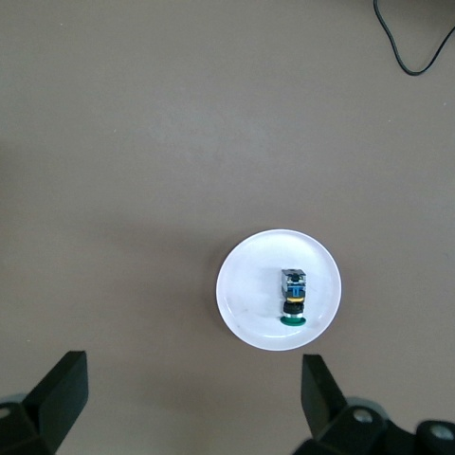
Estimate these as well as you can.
[INFO] forward distance from the jaw tips along the tool axis to the white plate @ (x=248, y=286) (centimeters): 38
[INFO] the white plate side relative to gripper (left/right): right
